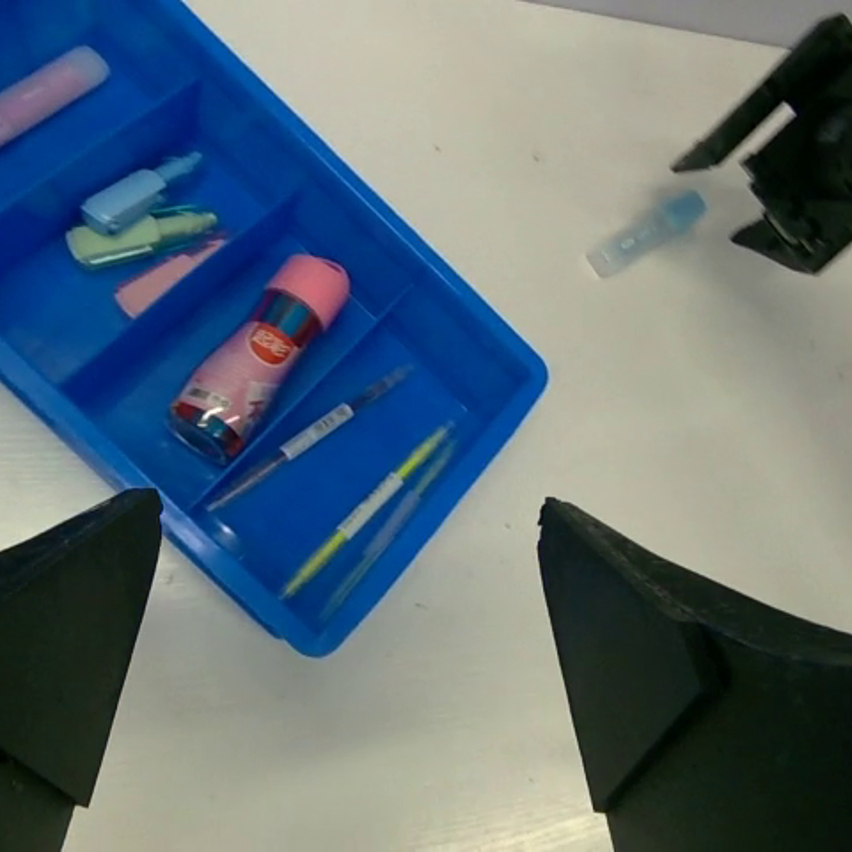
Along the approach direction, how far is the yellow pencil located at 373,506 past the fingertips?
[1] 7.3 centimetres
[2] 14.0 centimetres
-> [2] 14.0 centimetres
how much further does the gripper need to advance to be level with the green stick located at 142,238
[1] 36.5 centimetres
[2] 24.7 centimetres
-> [2] 24.7 centimetres
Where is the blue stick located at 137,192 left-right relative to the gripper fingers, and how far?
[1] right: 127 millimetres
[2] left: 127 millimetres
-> [2] left: 127 millimetres
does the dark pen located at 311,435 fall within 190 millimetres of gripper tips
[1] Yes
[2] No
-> [2] No
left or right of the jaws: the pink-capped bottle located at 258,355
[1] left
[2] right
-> [1] left
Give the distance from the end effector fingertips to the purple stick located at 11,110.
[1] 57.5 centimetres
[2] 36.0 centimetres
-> [2] 36.0 centimetres
